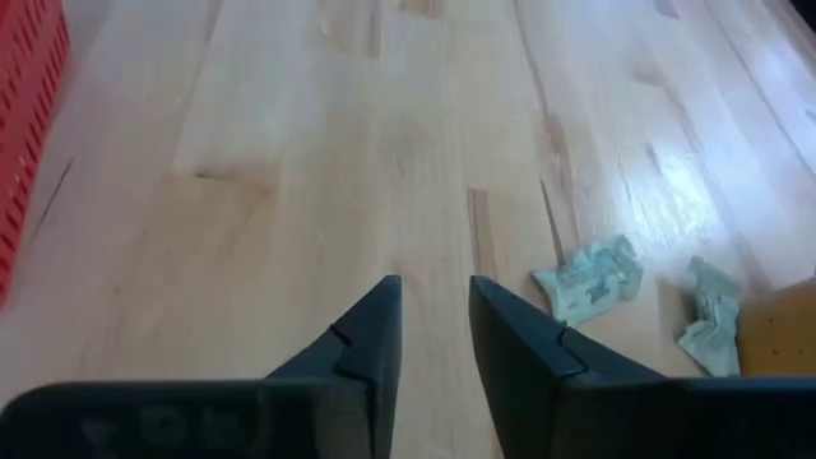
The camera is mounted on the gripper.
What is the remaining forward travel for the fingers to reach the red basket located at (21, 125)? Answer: Roughly 1.8 inches.
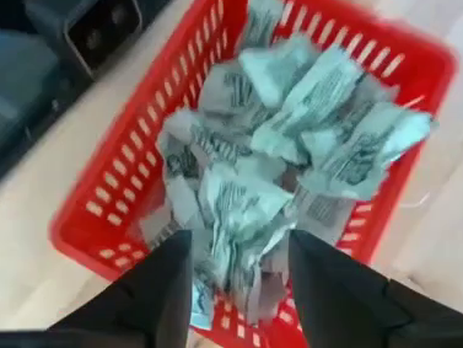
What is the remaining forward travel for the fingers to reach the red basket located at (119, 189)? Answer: Roughly 2.9 inches.
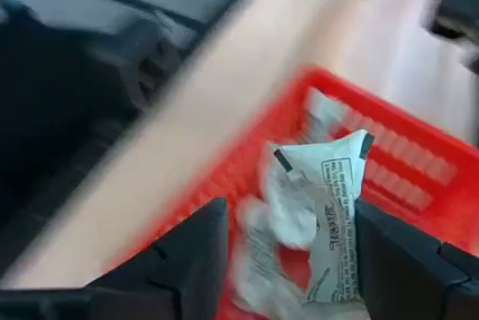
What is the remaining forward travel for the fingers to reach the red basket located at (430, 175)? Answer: Roughly 3.4 inches.
